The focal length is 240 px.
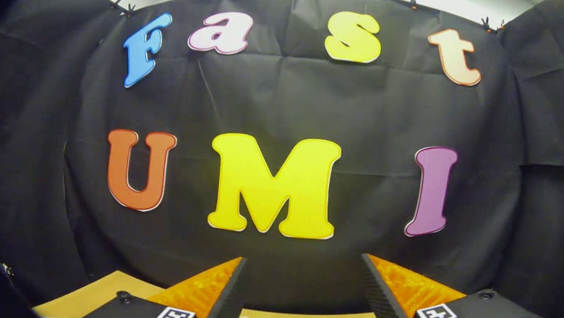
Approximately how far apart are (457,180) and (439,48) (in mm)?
575

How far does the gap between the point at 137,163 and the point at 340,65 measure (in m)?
0.777

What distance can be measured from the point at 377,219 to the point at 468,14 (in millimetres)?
1215

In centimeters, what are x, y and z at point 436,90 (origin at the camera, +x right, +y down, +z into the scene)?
(52.3, -26.9, 62.8)

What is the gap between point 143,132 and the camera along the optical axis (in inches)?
26.93

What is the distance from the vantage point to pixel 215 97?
0.689m

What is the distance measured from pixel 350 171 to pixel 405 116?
10.57 inches

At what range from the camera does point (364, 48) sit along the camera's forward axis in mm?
690

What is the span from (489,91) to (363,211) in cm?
71.5

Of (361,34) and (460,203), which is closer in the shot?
(460,203)

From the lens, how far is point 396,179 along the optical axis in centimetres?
62.2

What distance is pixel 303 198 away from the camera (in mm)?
645

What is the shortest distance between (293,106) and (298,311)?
77.6 cm

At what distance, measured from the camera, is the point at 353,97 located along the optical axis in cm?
66.6

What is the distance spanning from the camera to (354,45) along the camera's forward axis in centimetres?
69.4

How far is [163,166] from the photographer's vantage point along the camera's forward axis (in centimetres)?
67.7

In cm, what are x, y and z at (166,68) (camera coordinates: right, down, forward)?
(-42.2, -36.0, 69.4)

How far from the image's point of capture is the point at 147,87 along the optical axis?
0.692 m

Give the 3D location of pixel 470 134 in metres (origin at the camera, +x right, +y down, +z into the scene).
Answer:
(0.637, -0.094, 0.589)
